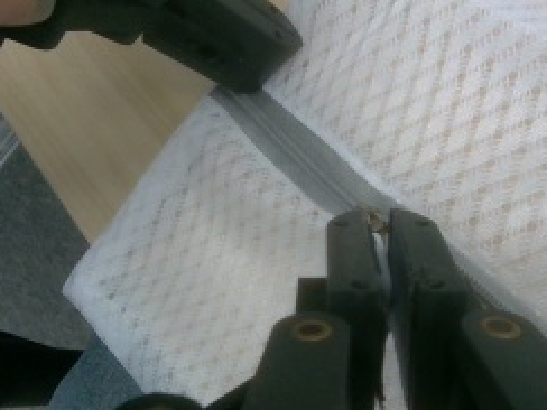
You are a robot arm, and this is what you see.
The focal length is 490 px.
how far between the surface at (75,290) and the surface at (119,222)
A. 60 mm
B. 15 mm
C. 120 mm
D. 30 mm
D. 30 mm
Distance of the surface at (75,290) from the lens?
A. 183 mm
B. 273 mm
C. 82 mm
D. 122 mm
A. 183 mm
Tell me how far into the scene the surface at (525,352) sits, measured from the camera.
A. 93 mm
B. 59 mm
B. 59 mm
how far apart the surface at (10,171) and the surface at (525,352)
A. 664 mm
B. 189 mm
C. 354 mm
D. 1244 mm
D. 1244 mm
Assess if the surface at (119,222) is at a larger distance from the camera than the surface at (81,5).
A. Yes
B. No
A. Yes
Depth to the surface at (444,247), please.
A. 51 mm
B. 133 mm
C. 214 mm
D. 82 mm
D. 82 mm
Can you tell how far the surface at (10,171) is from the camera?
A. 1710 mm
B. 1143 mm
B. 1143 mm
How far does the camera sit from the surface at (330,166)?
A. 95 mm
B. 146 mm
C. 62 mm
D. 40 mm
B. 146 mm
